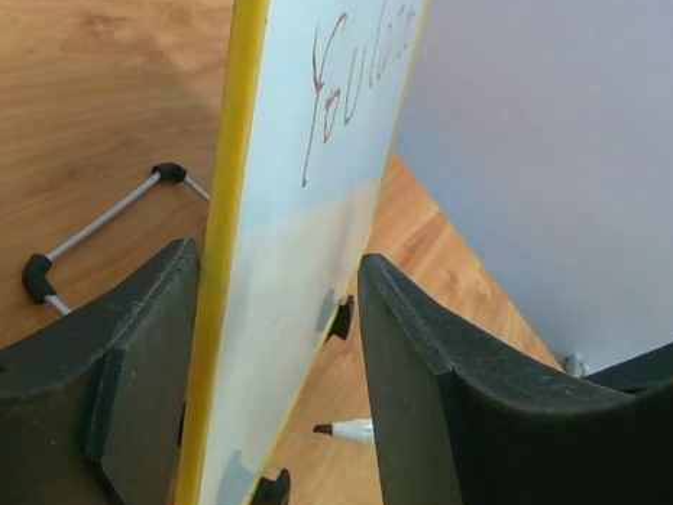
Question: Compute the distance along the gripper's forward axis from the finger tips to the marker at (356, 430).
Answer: 2.1 inches.

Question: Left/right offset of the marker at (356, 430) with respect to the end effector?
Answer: 2.0 inches right.

